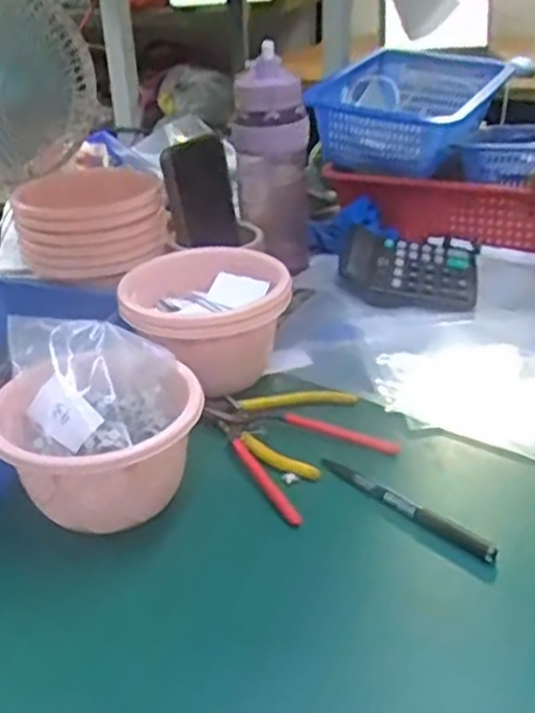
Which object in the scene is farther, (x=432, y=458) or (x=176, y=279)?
(x=176, y=279)

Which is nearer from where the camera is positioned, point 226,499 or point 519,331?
point 226,499

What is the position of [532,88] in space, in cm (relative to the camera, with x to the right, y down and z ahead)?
(71.7, -72.5, 216.4)

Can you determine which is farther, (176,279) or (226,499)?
(176,279)

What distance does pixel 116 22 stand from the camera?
3.592 ft

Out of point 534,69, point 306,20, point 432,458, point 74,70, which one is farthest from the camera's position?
point 306,20

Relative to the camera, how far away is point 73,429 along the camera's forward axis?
545mm

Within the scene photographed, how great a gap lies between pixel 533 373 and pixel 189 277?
330 mm

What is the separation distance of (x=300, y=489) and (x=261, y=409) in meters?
0.108

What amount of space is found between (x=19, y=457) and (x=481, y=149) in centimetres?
65.2

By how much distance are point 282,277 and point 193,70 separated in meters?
2.006

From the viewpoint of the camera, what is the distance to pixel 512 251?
945mm

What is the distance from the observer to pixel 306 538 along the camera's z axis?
1.761ft

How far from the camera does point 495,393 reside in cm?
67.0

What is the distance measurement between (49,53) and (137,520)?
0.622m

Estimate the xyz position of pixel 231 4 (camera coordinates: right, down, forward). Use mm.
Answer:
(-99, -954, 2133)

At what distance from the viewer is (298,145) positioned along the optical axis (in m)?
0.813

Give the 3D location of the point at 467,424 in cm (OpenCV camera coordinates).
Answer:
(16.5, 5.7, 63.3)

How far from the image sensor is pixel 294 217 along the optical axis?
0.901 meters

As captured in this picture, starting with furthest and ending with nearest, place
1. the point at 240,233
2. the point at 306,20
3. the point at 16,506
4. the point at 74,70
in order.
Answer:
the point at 306,20 → the point at 74,70 → the point at 240,233 → the point at 16,506

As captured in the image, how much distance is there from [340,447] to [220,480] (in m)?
0.103

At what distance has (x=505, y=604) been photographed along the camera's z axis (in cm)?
50.0

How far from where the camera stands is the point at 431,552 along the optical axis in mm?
511
